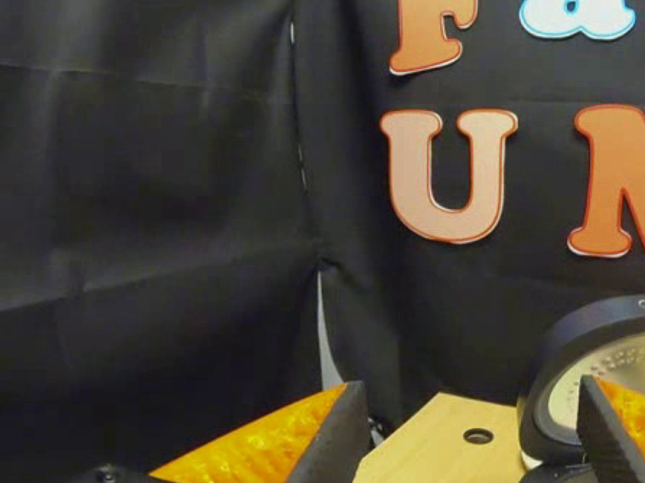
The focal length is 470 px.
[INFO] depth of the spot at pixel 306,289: 117.8 cm
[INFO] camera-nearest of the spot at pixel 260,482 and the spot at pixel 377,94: the spot at pixel 260,482
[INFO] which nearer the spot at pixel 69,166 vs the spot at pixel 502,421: the spot at pixel 69,166
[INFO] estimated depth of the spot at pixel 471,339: 99.2 cm
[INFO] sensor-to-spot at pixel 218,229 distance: 96.8 cm
